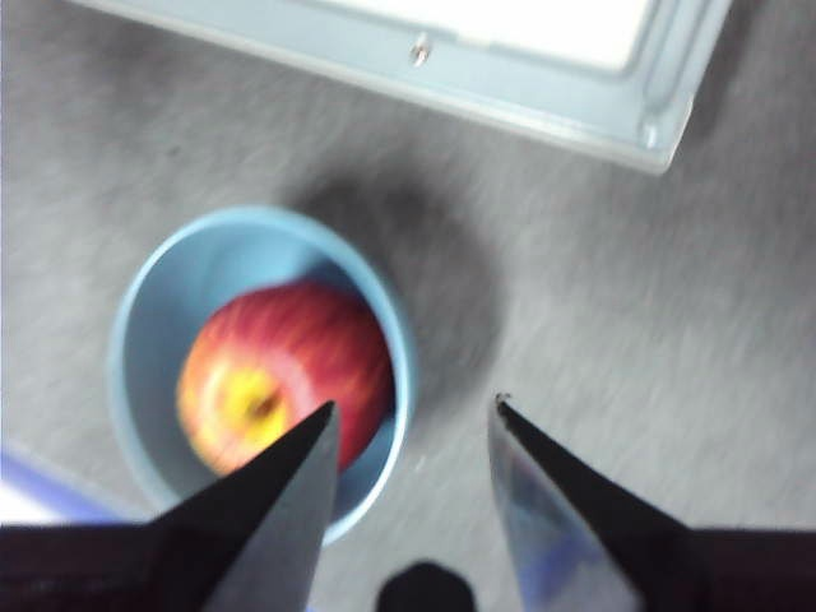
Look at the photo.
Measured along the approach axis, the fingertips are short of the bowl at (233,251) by 11 cm.
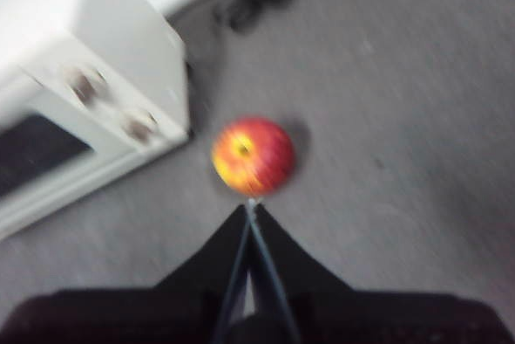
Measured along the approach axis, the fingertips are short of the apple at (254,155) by 21 cm.
